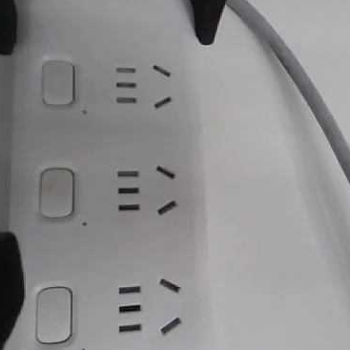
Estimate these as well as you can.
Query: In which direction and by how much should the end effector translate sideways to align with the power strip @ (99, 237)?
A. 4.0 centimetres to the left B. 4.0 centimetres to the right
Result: A
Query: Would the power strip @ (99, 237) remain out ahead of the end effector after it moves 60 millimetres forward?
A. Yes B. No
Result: B
